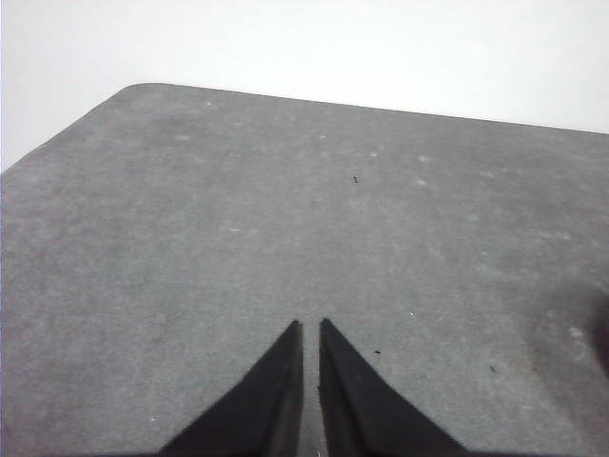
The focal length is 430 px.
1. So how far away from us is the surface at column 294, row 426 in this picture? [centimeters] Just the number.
10.3
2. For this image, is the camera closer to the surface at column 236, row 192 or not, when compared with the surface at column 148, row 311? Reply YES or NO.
NO.
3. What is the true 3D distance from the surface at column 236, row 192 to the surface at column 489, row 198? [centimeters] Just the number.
27.5
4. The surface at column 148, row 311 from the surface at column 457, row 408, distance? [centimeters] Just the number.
19.7
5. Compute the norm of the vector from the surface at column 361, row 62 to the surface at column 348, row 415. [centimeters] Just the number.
66.8
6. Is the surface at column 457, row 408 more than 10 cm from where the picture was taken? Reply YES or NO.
YES.
